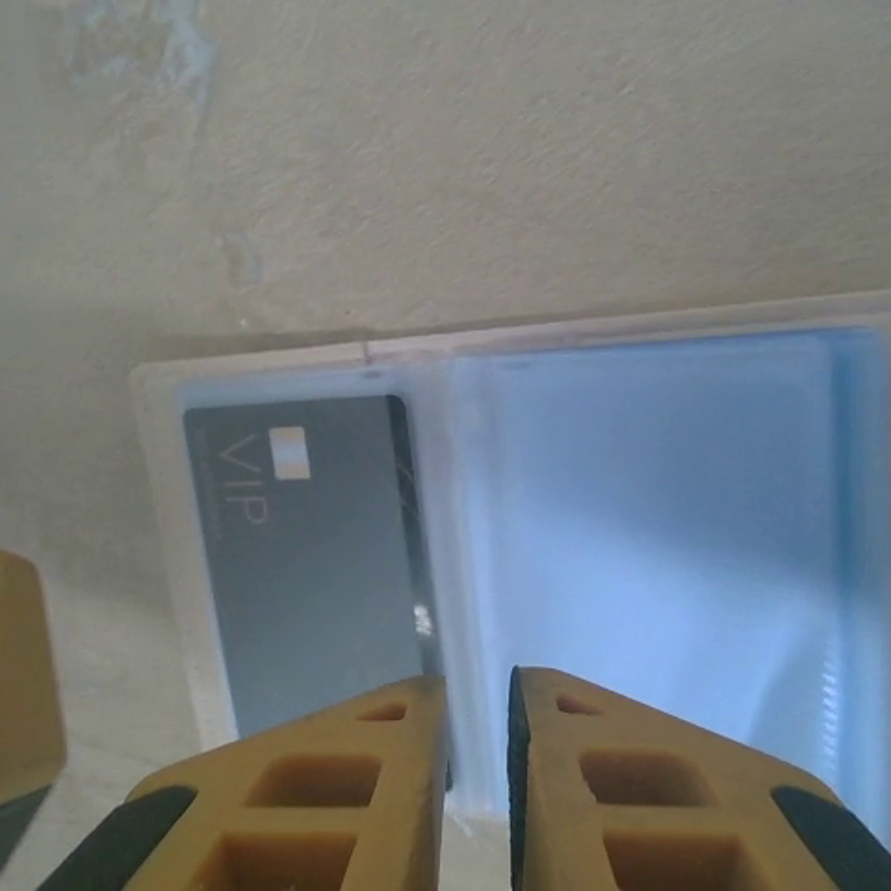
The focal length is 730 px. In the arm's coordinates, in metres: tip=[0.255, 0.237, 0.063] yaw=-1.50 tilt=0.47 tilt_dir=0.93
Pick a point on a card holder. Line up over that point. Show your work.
Card holder: at (669, 559)
Where the gripper would land: (575, 584)
Error right in the image ≈ 0.017 m
Error up in the image ≈ 0.007 m
Image right, in the arm's axes = (cos(yaw), sin(yaw)) = (cos(-1.50), sin(-1.50)) = (0.071, -0.997)
Image up, in the arm's axes = (-sin(yaw), cos(yaw)) = (0.997, 0.071)
Move = error right × image right + error up × image up = 0.017 × (0.071, -0.997) + 0.007 × (0.997, 0.071) = (0.008, -0.016) m
Goal = tip + move = (0.255, 0.237) + (0.008, -0.016) = (0.263, 0.221) m
Distance to move = √(0.008² + (-0.016)²) = 0.018 m
Lined up before moving (within 0.02 m)? 0.018 < 0.02, so yes
